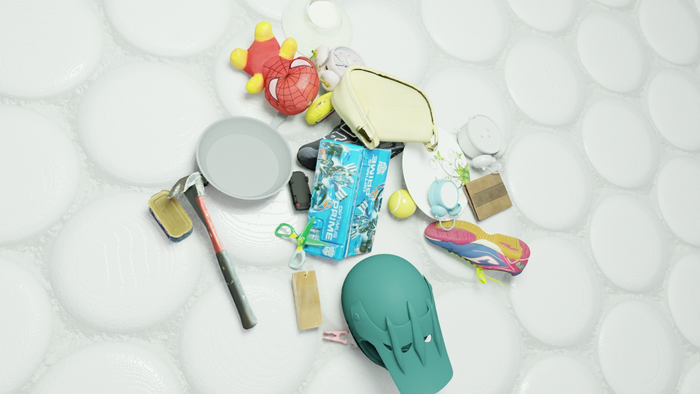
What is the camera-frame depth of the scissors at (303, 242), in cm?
104.9
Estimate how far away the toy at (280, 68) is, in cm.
108.1
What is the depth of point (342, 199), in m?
1.015
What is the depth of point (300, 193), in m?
1.073
